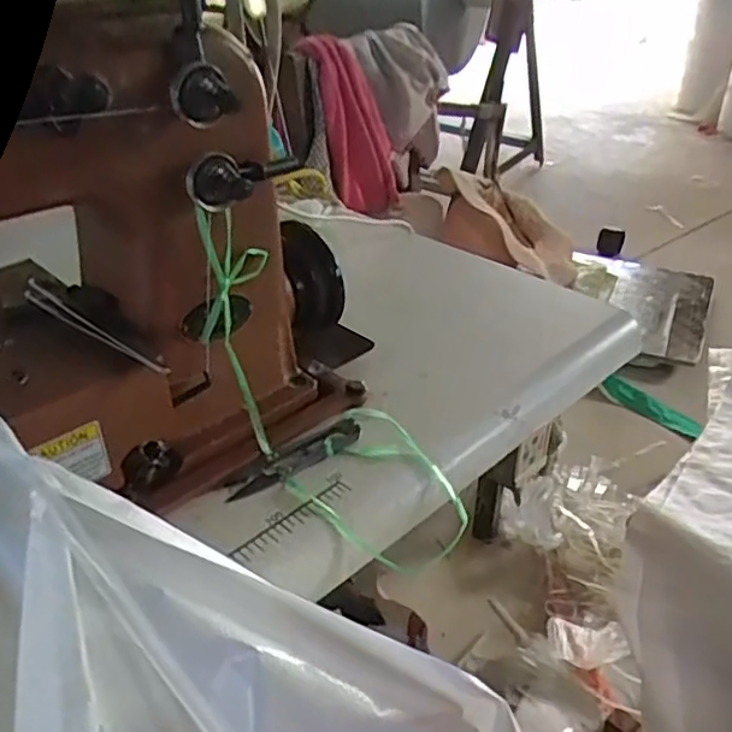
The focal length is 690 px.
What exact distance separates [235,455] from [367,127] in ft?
2.889

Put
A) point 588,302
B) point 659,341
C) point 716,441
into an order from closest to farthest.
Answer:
1. point 588,302
2. point 716,441
3. point 659,341

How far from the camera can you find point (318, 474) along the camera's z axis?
456 mm

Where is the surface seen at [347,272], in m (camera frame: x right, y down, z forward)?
(-0.020, -0.101, 0.754)

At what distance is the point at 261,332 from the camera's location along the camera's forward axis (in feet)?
1.608

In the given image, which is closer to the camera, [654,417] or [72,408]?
[72,408]

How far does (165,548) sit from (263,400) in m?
0.173

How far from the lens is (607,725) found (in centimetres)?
101.5

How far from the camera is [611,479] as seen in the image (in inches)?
57.94

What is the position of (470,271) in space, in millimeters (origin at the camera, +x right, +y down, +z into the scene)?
(107, -97, 712)

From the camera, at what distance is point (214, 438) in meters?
0.479

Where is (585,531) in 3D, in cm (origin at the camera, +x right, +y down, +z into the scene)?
(40.5, 30.5, 127.9)

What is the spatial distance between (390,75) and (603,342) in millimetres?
872

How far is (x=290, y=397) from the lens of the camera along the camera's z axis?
0.516m

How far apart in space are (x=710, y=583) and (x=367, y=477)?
40.4 centimetres

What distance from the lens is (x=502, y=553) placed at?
4.369ft

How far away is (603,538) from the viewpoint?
1.264 metres

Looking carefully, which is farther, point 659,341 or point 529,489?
point 659,341

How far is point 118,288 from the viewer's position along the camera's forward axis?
429mm

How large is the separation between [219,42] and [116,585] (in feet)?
1.001

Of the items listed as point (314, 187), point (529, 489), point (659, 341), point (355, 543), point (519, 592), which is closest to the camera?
point (355, 543)

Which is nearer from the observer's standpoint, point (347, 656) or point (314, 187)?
point (347, 656)

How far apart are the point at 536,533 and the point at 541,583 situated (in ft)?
0.308
